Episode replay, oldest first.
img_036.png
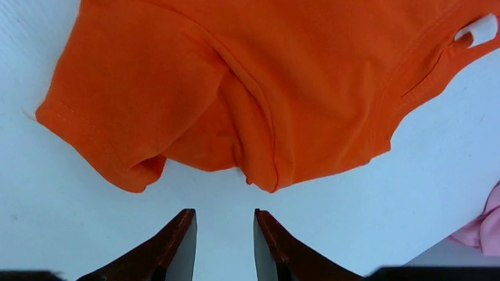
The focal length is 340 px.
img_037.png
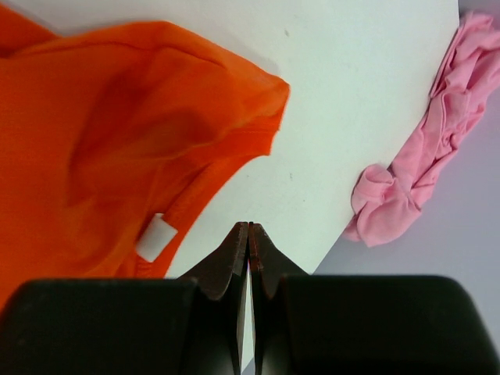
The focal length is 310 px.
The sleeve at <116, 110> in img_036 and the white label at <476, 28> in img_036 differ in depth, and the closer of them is the sleeve.
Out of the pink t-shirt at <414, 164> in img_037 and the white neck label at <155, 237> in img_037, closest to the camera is the white neck label.
